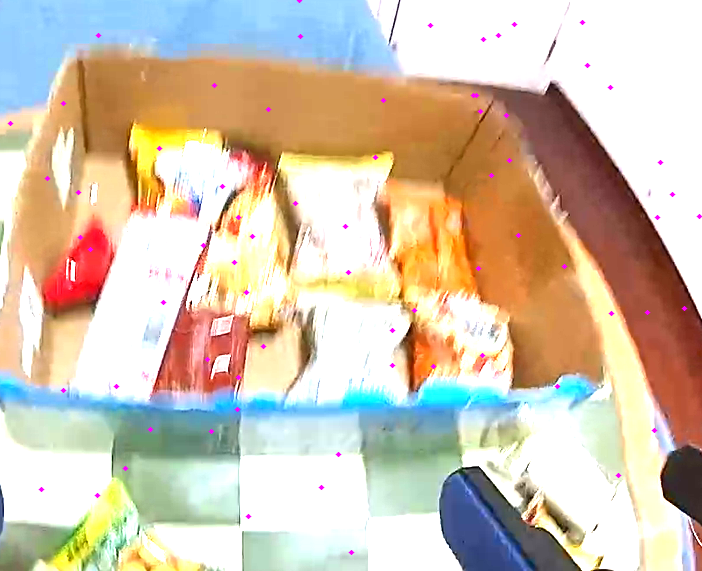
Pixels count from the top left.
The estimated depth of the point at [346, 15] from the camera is 1.41 meters.
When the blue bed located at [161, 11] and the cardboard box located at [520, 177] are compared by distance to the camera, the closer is the cardboard box.
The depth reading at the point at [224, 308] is 0.33 meters.
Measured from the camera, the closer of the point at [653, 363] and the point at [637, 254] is the point at [653, 363].
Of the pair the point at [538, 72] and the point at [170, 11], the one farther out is the point at [538, 72].
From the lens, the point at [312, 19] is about 1.34 meters away.
